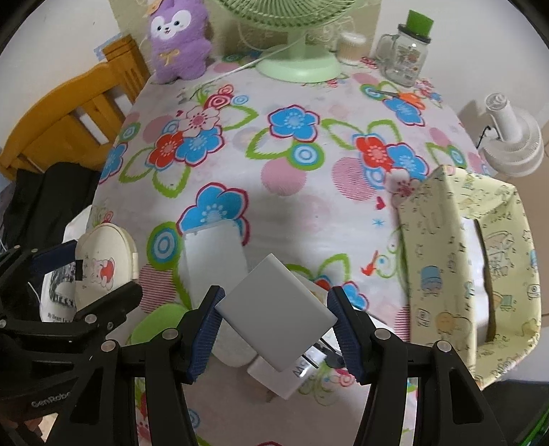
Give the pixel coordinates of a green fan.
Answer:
(296, 33)

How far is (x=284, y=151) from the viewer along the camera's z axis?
0.28m

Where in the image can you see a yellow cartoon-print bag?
(471, 261)

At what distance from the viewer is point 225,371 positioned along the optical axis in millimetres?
179

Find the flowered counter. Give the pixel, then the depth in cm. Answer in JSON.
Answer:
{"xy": [296, 190], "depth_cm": 25.3}

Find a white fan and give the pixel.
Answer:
(510, 141)

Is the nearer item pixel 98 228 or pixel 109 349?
pixel 109 349

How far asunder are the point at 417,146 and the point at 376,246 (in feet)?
0.65

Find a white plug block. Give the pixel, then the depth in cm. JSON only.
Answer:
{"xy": [274, 308], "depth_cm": 9.3}

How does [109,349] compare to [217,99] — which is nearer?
[109,349]

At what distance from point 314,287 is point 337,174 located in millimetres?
144

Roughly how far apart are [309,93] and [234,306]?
359mm

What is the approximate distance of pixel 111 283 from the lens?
11.8 cm

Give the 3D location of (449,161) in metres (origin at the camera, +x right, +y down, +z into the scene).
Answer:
(0.292, -0.108, 0.274)

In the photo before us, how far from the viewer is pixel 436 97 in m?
0.35

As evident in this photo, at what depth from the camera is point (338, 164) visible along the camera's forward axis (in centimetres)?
26.7

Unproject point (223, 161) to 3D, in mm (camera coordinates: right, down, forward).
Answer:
(-66, -80, 274)

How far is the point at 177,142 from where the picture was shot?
0.29 metres

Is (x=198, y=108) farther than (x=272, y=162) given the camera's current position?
Yes

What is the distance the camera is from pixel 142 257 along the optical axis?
8.91 inches

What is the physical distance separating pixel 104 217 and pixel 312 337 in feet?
1.03

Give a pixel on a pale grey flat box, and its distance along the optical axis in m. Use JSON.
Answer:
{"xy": [214, 261], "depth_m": 0.194}

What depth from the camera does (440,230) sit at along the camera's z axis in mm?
150
